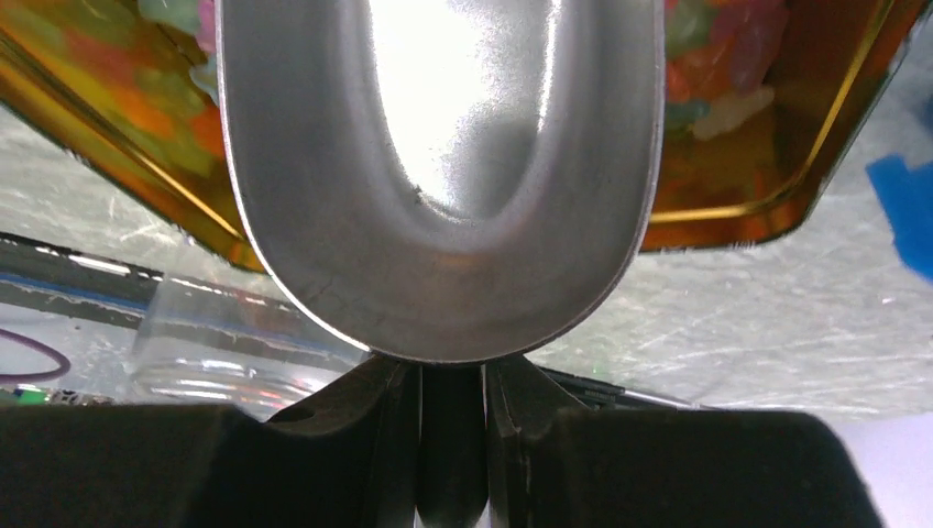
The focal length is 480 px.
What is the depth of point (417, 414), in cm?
9.7
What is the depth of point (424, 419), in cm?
10.3
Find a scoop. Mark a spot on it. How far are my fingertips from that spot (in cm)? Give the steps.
Where the fingertips would meet: at (456, 322), depth ≈ 14.9 cm
Scoop: at (441, 123), depth ≈ 11.6 cm
Ahead = object depth − fingertip depth = 11.6 − 14.9 = -3.3 cm
Right of the fingertips ≈ -0.2 cm
Down from the fingertips ≈ -5.2 cm
Total distance = √(ahead² + right² + down²) = √((-3.3)² + (-0.2)² + (-5.2)²) = 6.2 cm
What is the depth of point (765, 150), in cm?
13.0
